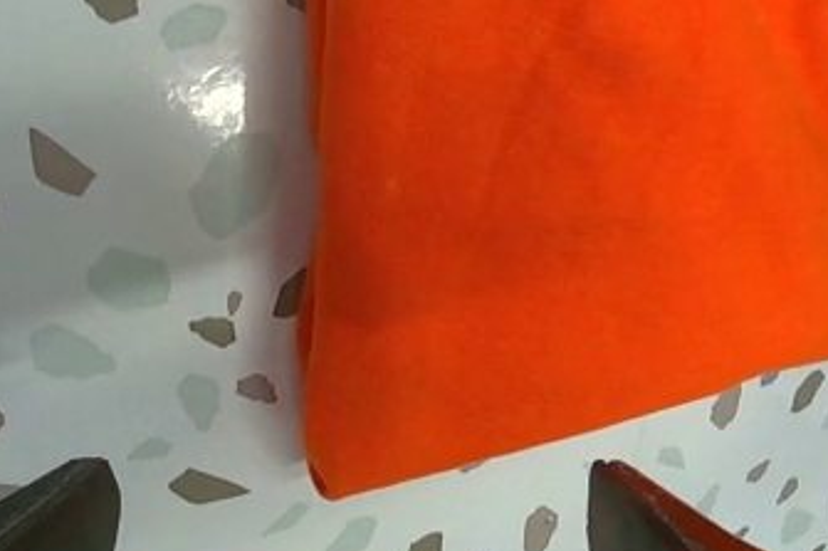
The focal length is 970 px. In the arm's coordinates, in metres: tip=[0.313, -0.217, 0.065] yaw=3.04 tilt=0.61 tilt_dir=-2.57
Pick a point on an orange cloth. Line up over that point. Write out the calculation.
Orange cloth: at (537, 119)
Going straight down, the gripper lands at: (225, 333)
Gap right in the image ≈ 0.061 m
Gap up in the image ≈ 0.038 m
Image right, in the arm's axes = (cos(yaw), sin(yaw)) = (cos(3.04), sin(3.04)) = (-0.995, 0.101)
Image up, in the arm's axes = (-sin(yaw), cos(yaw)) = (-0.101, -0.995)
Move = gap right · image right + gap up · image up = 0.061 · (-0.995, 0.101) + 0.038 · (-0.101, -0.995) = (-0.065, -0.032) m
Goal = tip + move = (0.313, -0.217) + (-0.065, -0.032) = (0.248, -0.249) m
Length of the move = √((-0.065)² + (-0.032)²) = 0.072 m
Lined up before the move (within 0.02 m)? 0.072 ≥ 0.02, so no
